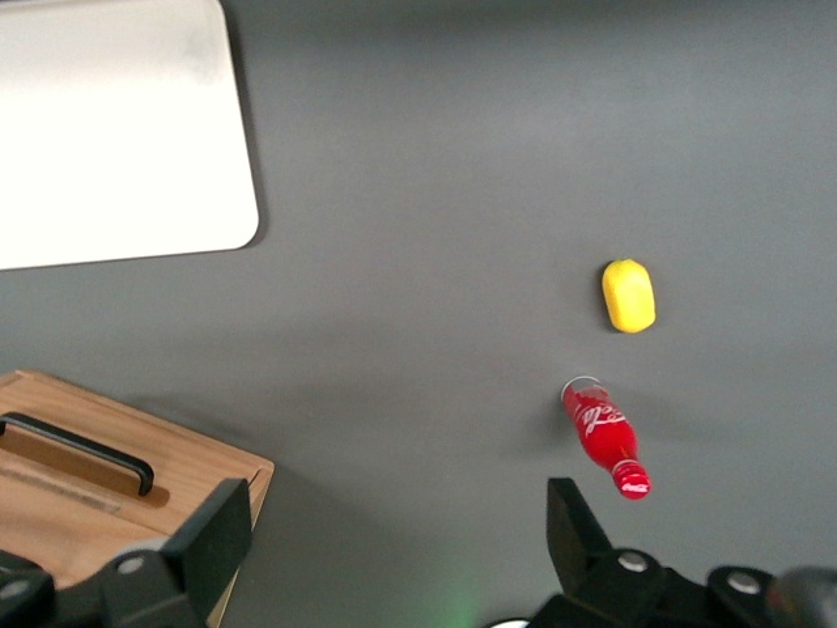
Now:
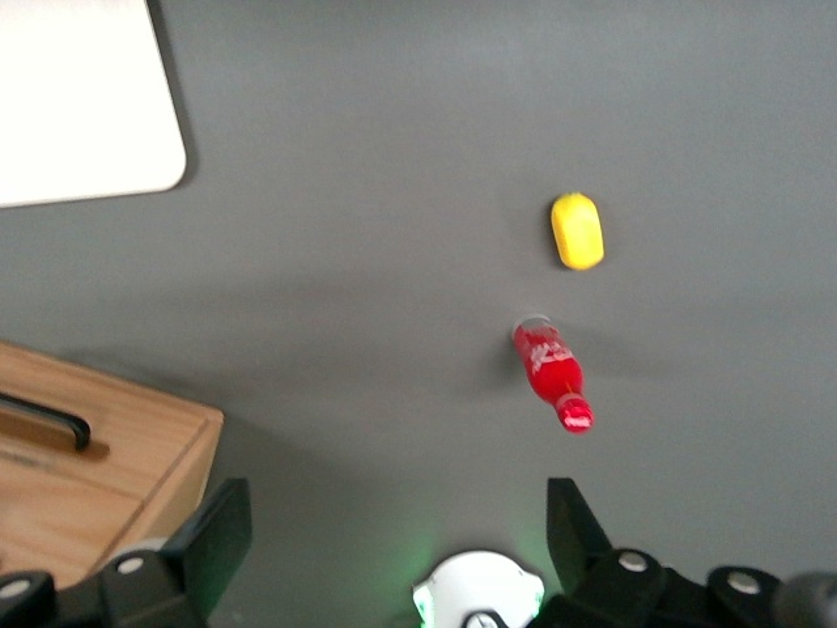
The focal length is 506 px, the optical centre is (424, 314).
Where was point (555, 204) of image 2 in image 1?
[606, 269]
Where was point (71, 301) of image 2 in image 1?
[142, 350]
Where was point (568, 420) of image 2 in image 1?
[624, 486]
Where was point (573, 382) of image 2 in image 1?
[627, 446]
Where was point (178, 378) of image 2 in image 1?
[234, 427]
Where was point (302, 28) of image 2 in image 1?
[372, 106]
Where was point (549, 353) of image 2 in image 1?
[602, 416]
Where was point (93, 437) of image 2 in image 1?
[156, 482]
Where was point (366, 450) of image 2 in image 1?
[412, 508]
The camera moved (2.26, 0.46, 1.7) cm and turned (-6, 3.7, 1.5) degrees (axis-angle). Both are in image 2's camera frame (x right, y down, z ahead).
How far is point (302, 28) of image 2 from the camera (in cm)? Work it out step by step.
In image 1: (372, 106)
Lens distortion: small
With the camera's turn undone = (372, 106) rotated by (6, -3.7, -1.5) degrees = (329, 41)
Shift in x = 329 - 302 = 27 px
Pixels from centre = 329 - 424 = -95 px
Depth = (focal length * move right - pixels from centre * move ahead) / shift = (506 * 2.26 - (-95) * 1.7) / 27 = (1143.56 - (-161.5)) / 27 = 1305.06 / 27 = 48.3 cm
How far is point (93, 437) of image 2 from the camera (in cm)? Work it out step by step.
In image 1: (156, 482)
Lens distortion: small
With the camera's turn undone = (156, 482) rotated by (6, -3.7, -1.5) degrees = (125, 437)
Shift in x = 125 - 93 = 32 px
Pixels from centre = 125 - 424 = -299 px
Depth = (focal length * move right - pixels from centre * move ahead) / shift = (506 * 2.26 - (-299) * 1.7) / 32 = (1143.56 - (-508.3)) / 32 = 1651.86 / 32 = 51.6 cm
